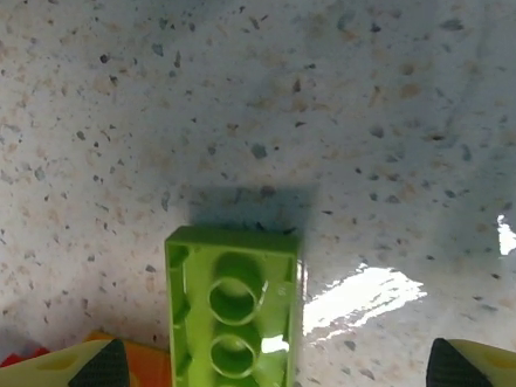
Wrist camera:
Compared with the fingertips, the lime green brick at column 234, row 359 sits off to the side by 0.011 m left.
The camera is separated from the lime green brick at column 234, row 359 by 0.118 m.
